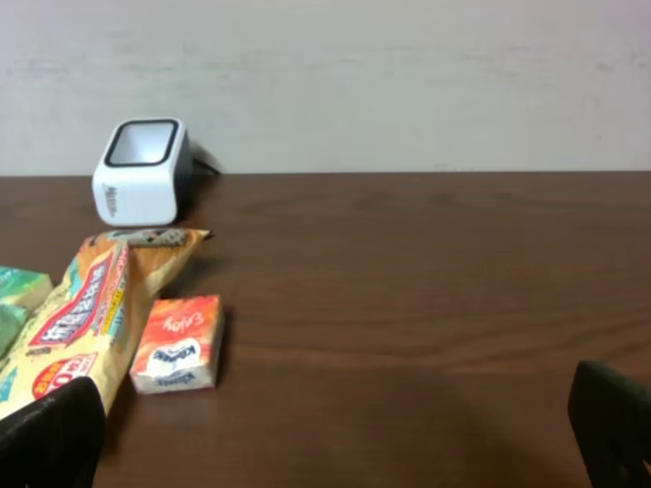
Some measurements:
1. How far away along the pointing direction is the orange pack seen at column 180, row 344 from the gripper fingertips?
Close to 177 mm.
2. Where's the orange pack seen at column 180, row 344 relative to the claw, left or right?
I'd say left.
